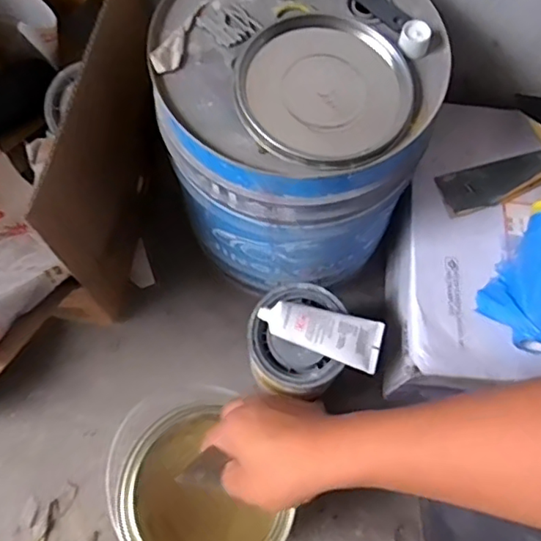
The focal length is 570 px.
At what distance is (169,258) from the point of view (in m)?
0.796

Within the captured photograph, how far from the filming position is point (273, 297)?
61.6 centimetres

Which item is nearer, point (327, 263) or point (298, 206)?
point (298, 206)

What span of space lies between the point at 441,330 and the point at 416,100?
246 millimetres

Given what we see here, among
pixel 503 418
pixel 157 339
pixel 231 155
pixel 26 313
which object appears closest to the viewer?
pixel 503 418

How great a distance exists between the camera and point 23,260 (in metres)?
0.598

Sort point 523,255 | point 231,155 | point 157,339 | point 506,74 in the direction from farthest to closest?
point 157,339 → point 506,74 → point 523,255 → point 231,155

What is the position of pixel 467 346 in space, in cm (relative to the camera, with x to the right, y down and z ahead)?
(20.2, 7.6, 58.1)

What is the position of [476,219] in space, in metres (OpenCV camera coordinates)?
(0.234, -0.059, 0.632)

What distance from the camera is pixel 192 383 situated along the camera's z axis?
73.6cm

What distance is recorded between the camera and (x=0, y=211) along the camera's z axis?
27.23 inches

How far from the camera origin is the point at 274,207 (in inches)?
19.08

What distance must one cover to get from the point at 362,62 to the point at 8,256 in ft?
1.364

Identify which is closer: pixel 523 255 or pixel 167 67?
pixel 167 67

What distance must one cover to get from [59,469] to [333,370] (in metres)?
0.356

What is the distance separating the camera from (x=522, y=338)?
0.555 meters

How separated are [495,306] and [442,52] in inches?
10.24

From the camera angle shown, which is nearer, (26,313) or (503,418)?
(503,418)

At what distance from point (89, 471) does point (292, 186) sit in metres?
0.451

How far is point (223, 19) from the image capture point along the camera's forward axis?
0.488 meters

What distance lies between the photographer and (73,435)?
71.4 cm

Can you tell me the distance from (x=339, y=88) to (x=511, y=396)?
276 mm

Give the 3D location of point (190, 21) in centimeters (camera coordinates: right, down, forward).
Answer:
(-7.1, -22.2, 48.9)
